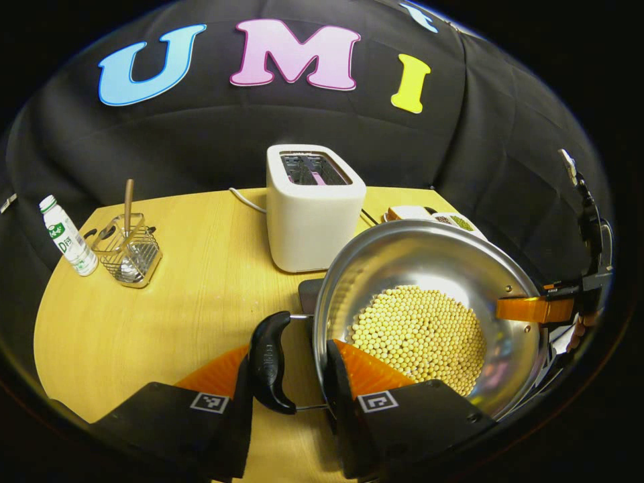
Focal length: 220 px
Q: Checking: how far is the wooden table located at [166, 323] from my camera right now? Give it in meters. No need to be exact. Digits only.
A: 0.24
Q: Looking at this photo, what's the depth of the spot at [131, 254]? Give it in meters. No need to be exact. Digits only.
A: 0.23
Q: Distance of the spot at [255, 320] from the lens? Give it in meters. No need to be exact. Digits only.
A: 0.28
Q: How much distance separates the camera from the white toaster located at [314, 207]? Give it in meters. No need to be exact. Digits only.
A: 0.26
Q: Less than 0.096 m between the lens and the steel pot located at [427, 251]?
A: no
